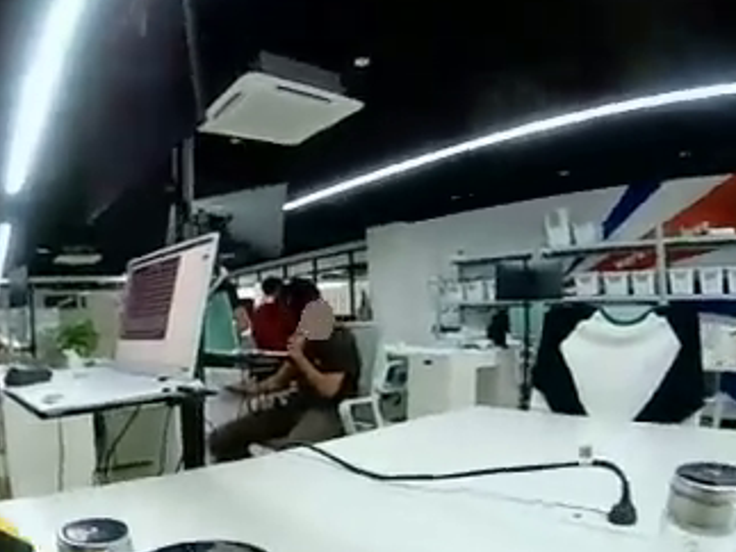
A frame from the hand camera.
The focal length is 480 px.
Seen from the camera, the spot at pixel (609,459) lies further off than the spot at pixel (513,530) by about 4.6 inches.
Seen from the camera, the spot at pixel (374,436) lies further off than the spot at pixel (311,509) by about 12.6 inches.
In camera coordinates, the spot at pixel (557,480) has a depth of 17.7 inches.
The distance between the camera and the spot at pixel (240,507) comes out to 20.2 inches.
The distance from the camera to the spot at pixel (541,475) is 18.6 inches.
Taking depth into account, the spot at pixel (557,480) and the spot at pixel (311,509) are 10.8 inches apart.
